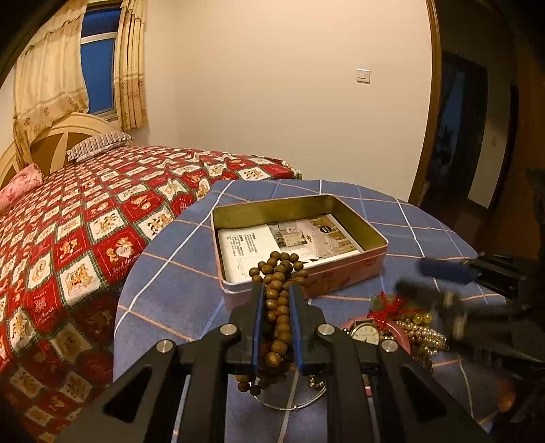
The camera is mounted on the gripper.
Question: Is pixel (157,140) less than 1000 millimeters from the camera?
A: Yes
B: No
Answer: B

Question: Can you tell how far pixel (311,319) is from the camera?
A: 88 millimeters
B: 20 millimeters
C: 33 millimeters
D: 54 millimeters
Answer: A

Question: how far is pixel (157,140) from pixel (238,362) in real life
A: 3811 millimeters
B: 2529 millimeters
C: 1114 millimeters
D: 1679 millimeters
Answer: B

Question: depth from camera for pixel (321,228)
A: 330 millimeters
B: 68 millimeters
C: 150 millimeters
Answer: A

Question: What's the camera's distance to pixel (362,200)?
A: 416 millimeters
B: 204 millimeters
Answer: A

